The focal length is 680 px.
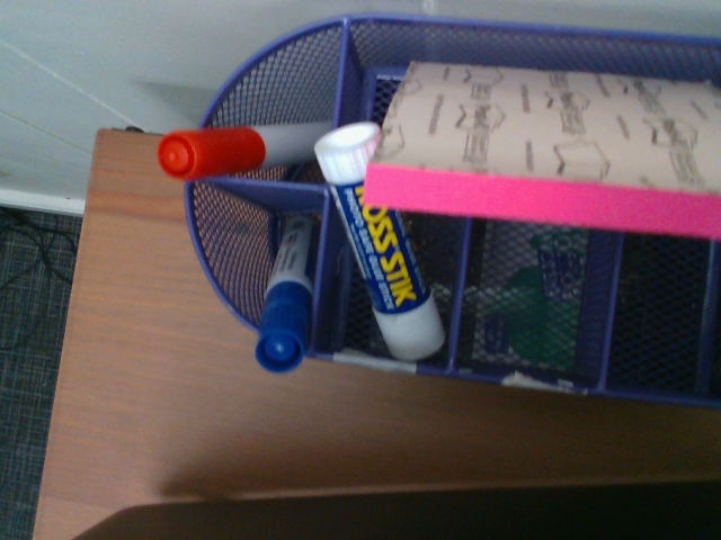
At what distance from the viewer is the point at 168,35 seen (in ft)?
0.923

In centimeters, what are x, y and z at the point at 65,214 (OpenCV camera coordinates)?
(-47.2, -7.9, 109.9)

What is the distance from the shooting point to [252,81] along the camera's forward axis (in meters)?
0.220

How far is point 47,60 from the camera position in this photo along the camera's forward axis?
0.336 metres

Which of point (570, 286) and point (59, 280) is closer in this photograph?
point (570, 286)

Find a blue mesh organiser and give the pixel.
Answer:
[282,225]

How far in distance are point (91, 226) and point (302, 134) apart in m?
0.138

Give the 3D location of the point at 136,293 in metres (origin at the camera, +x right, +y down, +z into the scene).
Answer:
(-0.106, 0.014, 0.322)

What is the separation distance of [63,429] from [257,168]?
180mm

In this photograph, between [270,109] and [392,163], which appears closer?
[392,163]

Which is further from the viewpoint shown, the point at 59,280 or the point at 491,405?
the point at 59,280

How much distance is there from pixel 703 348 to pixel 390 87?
150 mm

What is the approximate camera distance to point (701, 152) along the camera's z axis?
0.173 meters

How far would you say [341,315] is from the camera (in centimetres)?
24.6

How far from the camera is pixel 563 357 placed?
0.272 meters

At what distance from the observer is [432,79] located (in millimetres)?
219

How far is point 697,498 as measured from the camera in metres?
0.270

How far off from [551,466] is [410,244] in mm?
149
